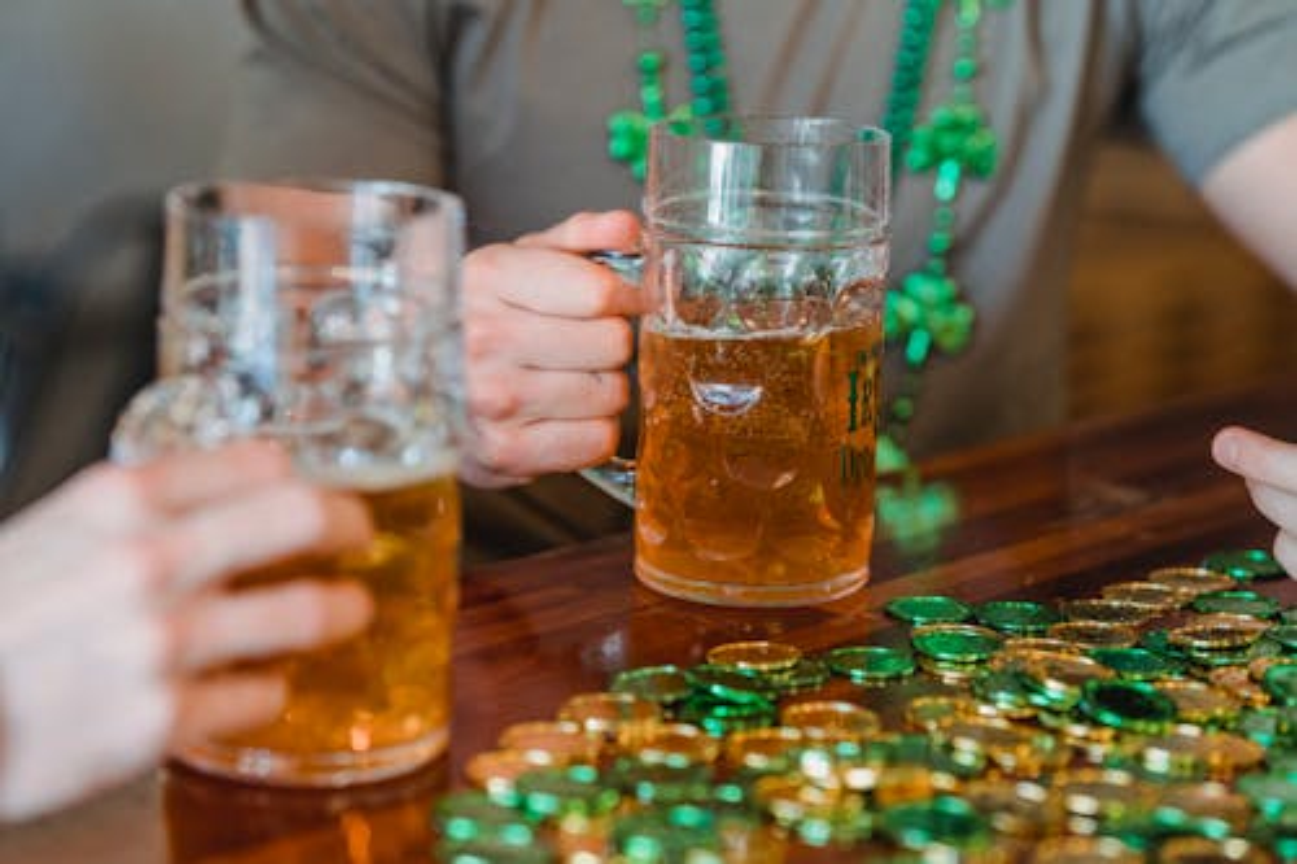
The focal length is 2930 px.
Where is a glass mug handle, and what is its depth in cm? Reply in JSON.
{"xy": [616, 468], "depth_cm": 115.2}
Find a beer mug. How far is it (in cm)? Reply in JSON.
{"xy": [346, 421], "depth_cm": 88.3}
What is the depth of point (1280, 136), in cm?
141.3
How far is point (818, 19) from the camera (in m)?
1.430
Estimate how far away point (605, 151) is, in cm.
141.7
